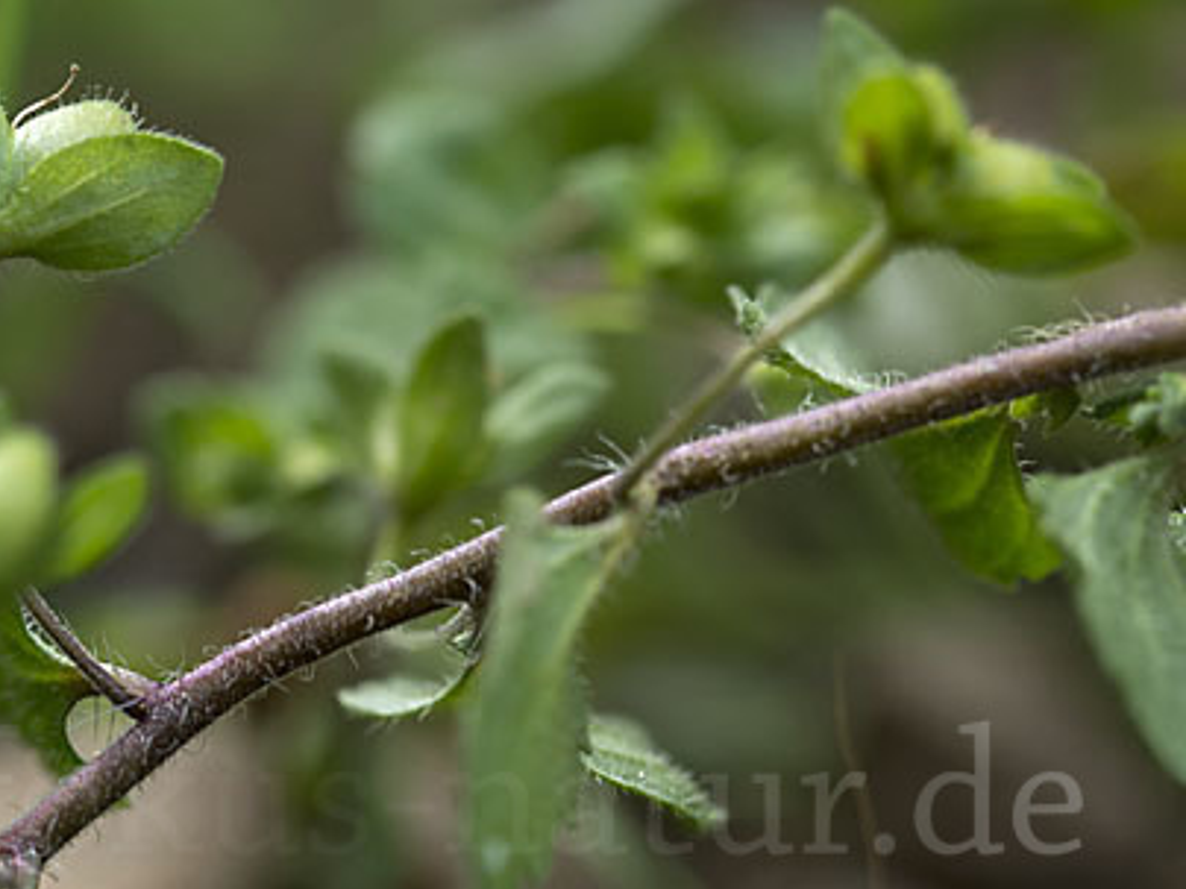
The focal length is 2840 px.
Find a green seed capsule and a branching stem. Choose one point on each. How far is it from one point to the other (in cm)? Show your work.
Green seed capsule: at (4, 509), depth ≈ 6.6 cm
Branching stem: at (758, 347), depth ≈ 7.7 cm
Difference across the image ≈ 2.0 cm
Depth difference = 7.7 - 6.6 = 1.1 cm
Straight-line distance = sqrt(difference across the image^2 + depth difference^2) = sqrt(2.0^2 + 1.1^2) = 2.3 cm
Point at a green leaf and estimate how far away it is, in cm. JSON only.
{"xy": [526, 702], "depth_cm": 7.4}
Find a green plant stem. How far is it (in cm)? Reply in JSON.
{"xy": [33, 597], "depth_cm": 8.0}
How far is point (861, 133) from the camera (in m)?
0.079
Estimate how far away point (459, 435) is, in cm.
10.5
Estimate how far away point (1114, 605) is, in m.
0.075
